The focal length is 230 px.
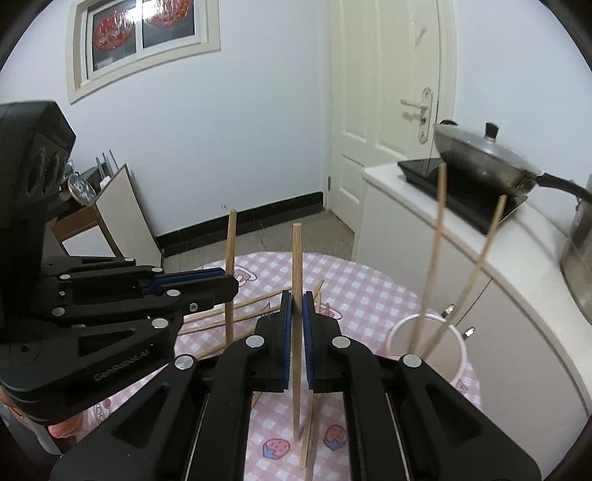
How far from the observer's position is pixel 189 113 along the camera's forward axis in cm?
114.1

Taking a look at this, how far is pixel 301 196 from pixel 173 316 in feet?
5.785

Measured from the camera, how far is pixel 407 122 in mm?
845

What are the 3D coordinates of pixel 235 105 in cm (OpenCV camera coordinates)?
(-37.4, -85.6, 122.4)

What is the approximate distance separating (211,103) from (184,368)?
1495 millimetres

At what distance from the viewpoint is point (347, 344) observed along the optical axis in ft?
0.253

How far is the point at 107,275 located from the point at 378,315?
0.321 metres

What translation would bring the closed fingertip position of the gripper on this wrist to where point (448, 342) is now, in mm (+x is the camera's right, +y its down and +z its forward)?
(146, 60, 38)

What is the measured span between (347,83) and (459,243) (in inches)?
48.28

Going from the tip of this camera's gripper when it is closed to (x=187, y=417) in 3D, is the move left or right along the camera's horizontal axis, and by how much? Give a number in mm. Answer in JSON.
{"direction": "left", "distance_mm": 33}

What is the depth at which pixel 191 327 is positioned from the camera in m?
0.299

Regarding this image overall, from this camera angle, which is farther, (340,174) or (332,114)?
(340,174)

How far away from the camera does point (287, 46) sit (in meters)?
1.074

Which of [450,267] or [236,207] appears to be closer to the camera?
[450,267]

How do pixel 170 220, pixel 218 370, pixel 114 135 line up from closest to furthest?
1. pixel 218 370
2. pixel 114 135
3. pixel 170 220

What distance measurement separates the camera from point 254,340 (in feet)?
0.256

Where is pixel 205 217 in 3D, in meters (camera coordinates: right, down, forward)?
(-0.660, -0.176, 1.596)

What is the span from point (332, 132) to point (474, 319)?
145.6cm

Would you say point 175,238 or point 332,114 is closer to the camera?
point 332,114

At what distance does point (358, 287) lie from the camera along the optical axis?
347mm

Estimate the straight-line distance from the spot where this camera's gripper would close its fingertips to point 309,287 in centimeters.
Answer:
23.0

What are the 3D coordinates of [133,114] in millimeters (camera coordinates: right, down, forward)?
(-994, -780, 982)

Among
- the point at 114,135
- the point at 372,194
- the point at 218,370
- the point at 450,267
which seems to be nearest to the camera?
the point at 218,370

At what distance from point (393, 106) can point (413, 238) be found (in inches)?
31.84

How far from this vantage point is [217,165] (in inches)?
55.77

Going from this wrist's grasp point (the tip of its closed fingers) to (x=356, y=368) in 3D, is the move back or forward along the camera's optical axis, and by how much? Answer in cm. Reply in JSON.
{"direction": "back", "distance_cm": 6.5}

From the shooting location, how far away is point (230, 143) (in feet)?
4.475
